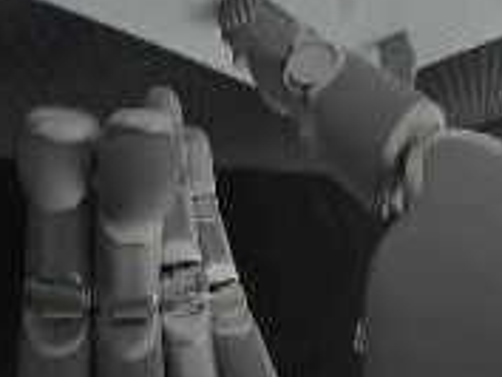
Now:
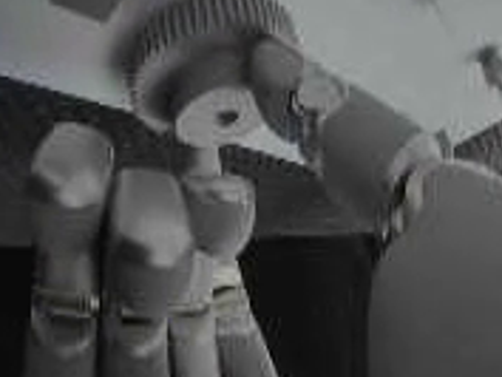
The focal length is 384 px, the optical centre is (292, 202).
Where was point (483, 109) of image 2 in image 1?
[462, 10]
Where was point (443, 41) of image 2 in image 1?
out of view
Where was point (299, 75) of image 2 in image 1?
moved
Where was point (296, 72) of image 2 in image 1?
moved
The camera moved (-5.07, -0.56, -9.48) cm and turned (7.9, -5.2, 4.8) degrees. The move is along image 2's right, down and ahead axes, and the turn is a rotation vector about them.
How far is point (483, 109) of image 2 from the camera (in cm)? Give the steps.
Match in image 1: (462, 10)
Lens distortion: too large to triangulate
Depth ≈ 28.1 cm
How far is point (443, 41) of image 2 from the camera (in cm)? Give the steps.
Match in image 1: out of view, so can't triangulate
Depth ≈ 17.0 cm
